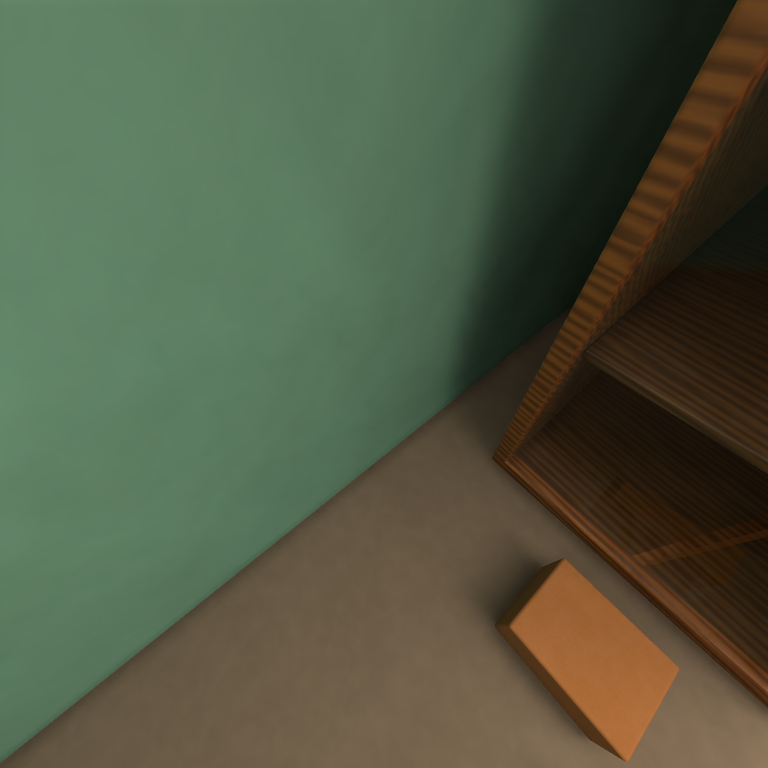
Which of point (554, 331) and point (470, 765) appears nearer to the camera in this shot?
point (470, 765)

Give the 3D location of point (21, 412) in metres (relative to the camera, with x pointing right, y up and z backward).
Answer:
(-0.393, -0.031, -0.366)

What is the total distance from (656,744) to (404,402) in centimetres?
97.2

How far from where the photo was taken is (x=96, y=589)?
62.9 centimetres

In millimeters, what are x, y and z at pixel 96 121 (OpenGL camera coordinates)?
(-231, 211, -272)

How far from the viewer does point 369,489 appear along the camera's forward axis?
1.125 metres

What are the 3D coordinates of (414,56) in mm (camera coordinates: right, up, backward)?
(36, 391, -404)

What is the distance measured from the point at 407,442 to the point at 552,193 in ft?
2.778

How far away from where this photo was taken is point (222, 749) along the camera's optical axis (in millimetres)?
787

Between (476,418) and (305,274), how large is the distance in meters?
0.940

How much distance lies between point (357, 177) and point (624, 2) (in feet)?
1.956

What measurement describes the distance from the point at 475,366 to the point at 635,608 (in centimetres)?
81.9

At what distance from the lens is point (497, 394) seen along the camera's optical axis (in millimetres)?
1321

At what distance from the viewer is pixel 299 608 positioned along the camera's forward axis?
37.02 inches

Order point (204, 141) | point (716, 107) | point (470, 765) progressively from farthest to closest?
point (470, 765)
point (716, 107)
point (204, 141)

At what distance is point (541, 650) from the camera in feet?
2.433

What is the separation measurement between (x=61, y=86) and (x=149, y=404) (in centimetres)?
33.6

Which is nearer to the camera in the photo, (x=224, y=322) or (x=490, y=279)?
(x=224, y=322)

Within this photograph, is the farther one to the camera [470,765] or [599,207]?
[599,207]

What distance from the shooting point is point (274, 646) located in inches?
35.18

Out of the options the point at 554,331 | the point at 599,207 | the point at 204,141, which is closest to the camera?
the point at 204,141

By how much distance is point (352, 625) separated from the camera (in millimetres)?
913

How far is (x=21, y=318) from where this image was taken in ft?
1.042
